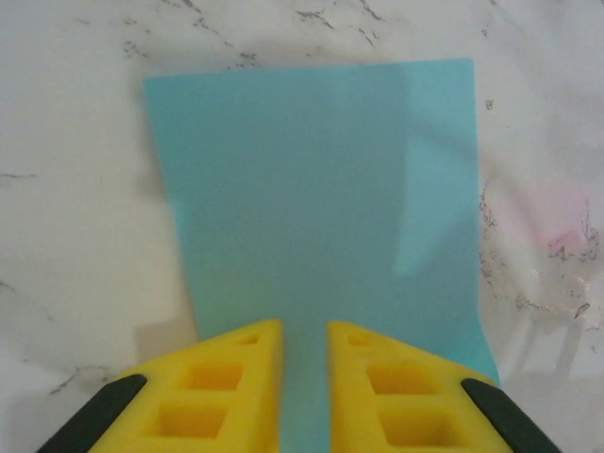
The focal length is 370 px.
In the wrist camera image, what side-to-side and up-down translation aligns the tool tip with the part-folded teal paper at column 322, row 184?
(1) right: 4 millimetres and up: 35 millimetres
(2) right: 4 millimetres and down: 35 millimetres
1
Would the hand remain short of the part-folded teal paper following a 40 millimetres forward move along its axis?
(1) No
(2) Yes
1
